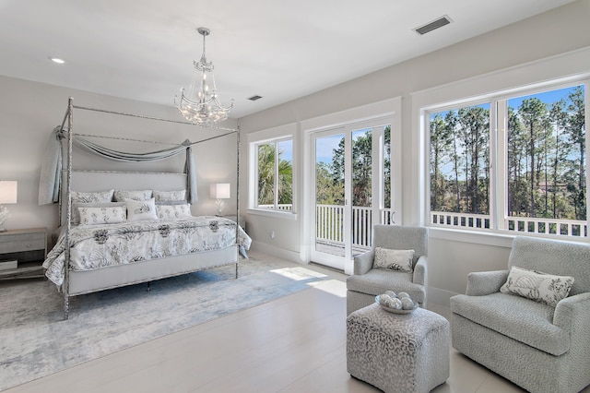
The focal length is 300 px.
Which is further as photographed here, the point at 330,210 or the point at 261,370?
the point at 330,210

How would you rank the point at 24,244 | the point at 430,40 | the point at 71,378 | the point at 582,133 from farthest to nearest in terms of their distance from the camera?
the point at 24,244 > the point at 430,40 > the point at 582,133 > the point at 71,378

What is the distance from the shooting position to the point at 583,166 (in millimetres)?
2688

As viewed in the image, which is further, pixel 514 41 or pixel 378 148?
pixel 378 148

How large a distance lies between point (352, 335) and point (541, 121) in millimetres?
2746

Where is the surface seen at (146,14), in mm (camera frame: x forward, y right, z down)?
(2725, -1351, -1652)

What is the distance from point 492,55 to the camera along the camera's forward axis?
9.89 ft

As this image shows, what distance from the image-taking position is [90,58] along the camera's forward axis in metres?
3.67

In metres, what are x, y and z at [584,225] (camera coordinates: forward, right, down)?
(2.65, 2.56, 0.26)

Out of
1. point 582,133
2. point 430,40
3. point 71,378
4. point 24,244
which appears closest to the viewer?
point 71,378

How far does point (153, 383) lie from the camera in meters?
2.00

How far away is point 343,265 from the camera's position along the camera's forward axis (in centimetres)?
469

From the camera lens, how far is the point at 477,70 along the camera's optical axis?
3111 mm

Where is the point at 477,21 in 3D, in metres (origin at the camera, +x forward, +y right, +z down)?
(2.83, 1.72, -1.65)

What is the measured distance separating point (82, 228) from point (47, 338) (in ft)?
4.46

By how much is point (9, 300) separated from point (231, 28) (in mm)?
3913

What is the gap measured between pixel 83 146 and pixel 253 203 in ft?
10.3

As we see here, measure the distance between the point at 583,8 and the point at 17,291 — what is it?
6.59 meters

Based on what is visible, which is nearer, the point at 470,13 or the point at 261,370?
the point at 261,370

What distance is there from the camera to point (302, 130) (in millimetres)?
5141

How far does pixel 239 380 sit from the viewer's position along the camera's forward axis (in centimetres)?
203

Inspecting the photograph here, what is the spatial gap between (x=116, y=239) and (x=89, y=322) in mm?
854

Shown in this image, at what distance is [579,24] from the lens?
254 centimetres
